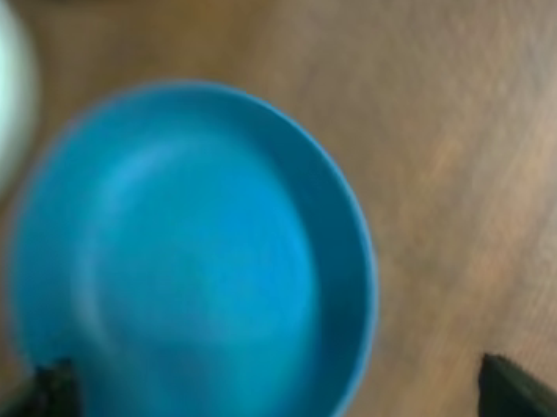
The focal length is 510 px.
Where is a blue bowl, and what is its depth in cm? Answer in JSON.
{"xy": [193, 270], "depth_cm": 29.4}
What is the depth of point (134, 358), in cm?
29.5
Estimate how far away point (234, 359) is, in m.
0.28
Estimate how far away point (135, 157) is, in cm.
29.3
